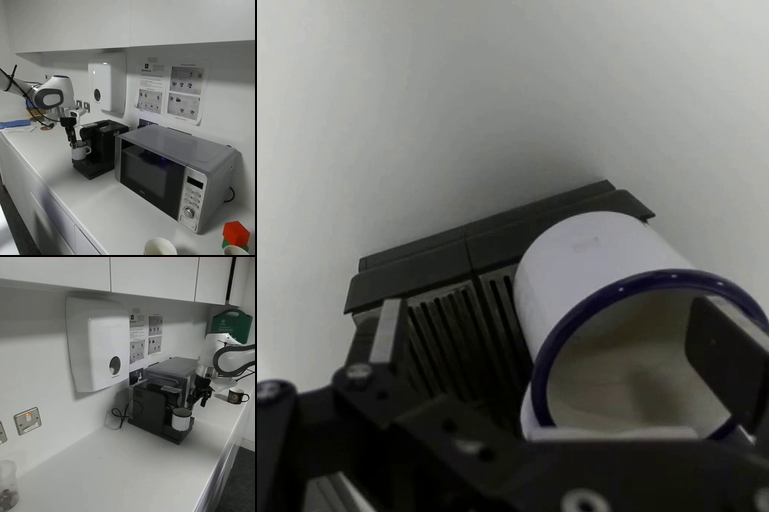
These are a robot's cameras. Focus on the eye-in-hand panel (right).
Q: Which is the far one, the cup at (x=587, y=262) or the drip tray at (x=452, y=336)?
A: drip tray
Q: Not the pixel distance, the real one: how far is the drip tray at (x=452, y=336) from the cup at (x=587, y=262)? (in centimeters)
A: 9.9
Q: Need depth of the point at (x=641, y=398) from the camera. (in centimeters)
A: 24.7
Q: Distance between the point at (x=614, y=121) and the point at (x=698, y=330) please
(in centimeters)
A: 18.8
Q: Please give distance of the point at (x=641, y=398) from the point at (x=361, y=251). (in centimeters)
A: 18.9
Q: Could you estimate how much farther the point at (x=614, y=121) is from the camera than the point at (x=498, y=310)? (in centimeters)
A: 4.7
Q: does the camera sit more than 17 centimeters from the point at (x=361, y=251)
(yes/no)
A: yes
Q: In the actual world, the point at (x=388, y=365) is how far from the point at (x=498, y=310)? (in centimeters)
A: 15.8
